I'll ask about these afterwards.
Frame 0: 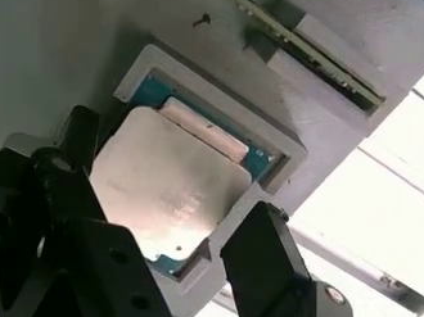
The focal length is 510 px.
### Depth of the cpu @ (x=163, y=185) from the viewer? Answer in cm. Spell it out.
fifteen centimetres

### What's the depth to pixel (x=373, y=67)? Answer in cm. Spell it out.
fourteen centimetres

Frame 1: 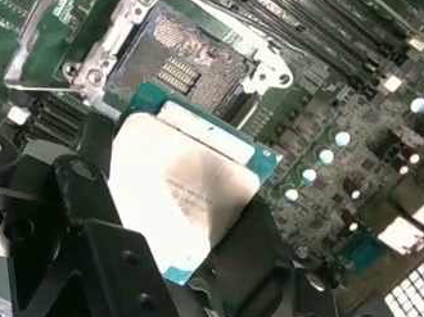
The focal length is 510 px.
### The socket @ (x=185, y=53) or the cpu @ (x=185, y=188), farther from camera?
the socket

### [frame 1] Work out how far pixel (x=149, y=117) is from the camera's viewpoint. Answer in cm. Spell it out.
fourteen centimetres

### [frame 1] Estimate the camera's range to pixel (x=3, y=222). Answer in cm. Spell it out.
ten centimetres

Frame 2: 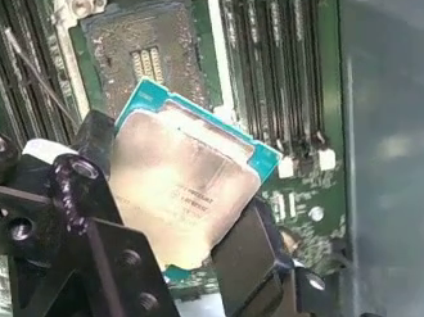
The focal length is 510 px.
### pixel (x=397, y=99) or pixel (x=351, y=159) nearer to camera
pixel (x=397, y=99)

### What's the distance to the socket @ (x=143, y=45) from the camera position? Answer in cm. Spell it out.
twenty-five centimetres

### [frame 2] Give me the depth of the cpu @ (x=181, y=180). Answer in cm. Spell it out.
fourteen centimetres

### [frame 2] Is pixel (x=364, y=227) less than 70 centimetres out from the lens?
yes

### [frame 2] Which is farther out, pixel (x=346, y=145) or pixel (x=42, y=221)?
pixel (x=346, y=145)

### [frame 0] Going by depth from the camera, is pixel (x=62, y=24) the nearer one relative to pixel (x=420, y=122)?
yes

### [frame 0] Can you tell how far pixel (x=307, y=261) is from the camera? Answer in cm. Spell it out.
nineteen centimetres

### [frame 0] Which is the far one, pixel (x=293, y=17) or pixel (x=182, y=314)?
pixel (x=182, y=314)

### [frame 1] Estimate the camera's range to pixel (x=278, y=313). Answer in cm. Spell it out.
twelve centimetres

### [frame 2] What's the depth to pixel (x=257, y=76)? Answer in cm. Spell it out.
twenty-six centimetres

